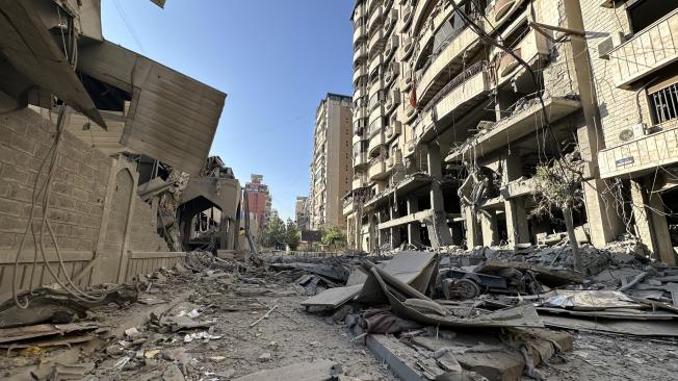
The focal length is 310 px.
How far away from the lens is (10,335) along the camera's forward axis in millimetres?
2652

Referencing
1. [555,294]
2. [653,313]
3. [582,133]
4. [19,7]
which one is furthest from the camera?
[582,133]

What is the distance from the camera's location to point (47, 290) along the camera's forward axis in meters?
3.31

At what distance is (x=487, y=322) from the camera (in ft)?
10.6

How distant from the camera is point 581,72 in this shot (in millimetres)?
12258

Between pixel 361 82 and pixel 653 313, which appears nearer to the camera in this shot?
pixel 653 313

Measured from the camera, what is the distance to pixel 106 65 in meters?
6.91

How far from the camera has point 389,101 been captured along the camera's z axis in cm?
3275

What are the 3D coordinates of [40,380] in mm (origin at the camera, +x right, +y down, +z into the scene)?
(-2257, 1433, 2357)

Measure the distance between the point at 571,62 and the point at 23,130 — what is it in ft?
53.2

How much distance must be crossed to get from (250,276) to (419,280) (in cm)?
749

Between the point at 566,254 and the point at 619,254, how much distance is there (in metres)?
1.34

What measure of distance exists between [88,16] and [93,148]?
132 inches

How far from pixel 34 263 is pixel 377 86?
35125 mm

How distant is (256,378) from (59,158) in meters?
4.13

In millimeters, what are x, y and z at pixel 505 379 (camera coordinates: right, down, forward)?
(1332, 1506, 2492)

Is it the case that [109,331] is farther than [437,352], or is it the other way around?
[109,331]

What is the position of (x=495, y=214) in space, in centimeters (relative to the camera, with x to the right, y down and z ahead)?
(902, 141, 1800)

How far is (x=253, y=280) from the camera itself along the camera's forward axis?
10039mm

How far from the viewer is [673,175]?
28.5ft

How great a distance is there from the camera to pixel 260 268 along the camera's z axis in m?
12.8

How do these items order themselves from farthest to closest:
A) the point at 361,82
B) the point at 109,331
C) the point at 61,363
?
the point at 361,82
the point at 109,331
the point at 61,363
